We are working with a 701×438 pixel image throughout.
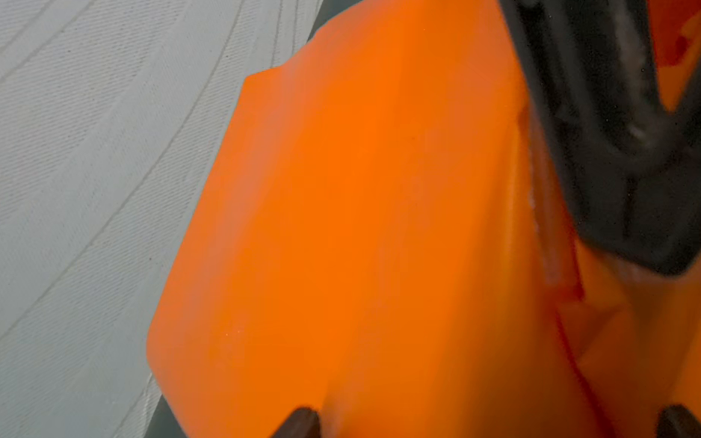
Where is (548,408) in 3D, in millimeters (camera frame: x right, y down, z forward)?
(29, 26, 72)

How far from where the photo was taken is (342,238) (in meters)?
0.119

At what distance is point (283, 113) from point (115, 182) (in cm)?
30.2

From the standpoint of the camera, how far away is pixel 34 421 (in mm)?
444

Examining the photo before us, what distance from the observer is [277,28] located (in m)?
0.478

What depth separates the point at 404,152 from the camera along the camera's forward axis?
10.5cm

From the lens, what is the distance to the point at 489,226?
0.074m

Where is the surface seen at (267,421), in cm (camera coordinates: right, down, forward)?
(-1.6, 4.1, 12.6)

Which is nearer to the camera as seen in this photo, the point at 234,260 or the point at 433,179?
the point at 433,179

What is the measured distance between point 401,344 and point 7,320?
421mm

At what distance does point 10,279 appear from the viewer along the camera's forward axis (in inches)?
16.86

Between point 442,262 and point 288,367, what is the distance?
5.7 cm

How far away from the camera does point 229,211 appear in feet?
0.641

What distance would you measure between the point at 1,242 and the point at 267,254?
0.340 m

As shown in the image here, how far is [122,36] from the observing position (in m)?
0.435

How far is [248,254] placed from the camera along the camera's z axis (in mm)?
166

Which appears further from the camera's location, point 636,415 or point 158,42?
point 158,42

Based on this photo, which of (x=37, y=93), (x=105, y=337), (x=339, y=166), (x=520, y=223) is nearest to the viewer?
(x=520, y=223)

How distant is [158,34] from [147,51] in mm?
15

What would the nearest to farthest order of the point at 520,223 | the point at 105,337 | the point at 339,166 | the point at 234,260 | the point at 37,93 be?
the point at 520,223 → the point at 339,166 → the point at 234,260 → the point at 37,93 → the point at 105,337

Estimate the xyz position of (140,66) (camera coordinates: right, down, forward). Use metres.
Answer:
(-0.158, -0.116, 0.442)

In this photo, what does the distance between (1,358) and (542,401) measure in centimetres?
44.5

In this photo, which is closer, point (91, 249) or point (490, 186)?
point (490, 186)
